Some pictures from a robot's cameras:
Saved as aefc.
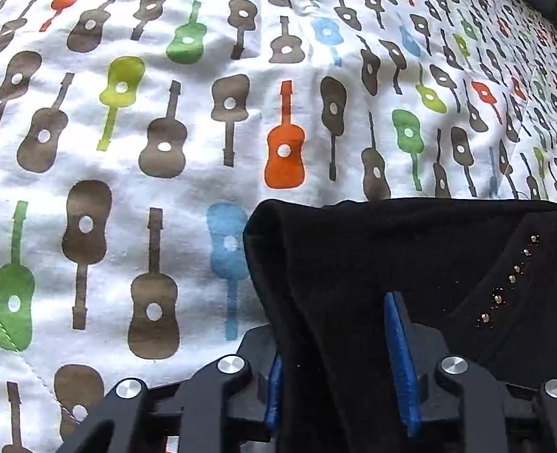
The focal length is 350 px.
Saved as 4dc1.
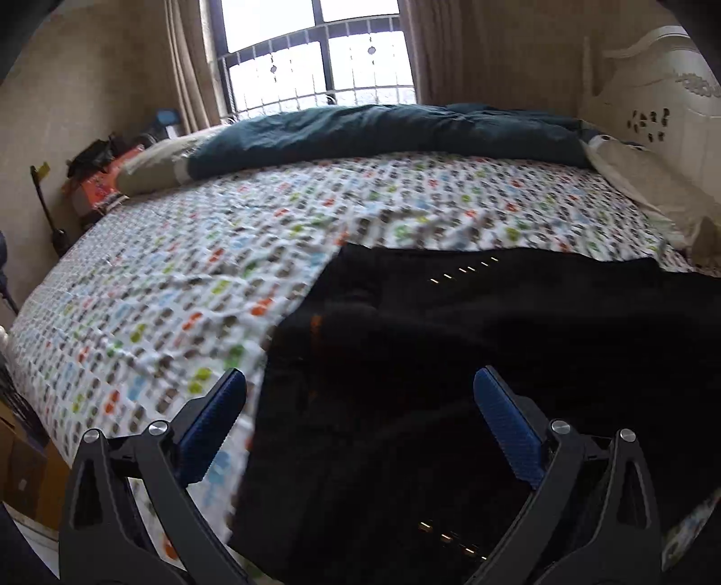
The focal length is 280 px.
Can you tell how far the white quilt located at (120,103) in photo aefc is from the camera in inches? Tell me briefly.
The depth is 4.8 inches.

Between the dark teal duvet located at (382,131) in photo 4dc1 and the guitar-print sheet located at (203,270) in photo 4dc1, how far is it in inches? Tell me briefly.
I'd say 20.7 inches.

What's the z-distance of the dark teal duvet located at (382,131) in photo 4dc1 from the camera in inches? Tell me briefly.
Its depth is about 23.6 inches.

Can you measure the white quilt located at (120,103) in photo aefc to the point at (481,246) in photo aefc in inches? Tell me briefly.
Best guess: 7.2 inches.

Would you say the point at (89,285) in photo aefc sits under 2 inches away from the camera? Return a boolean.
false

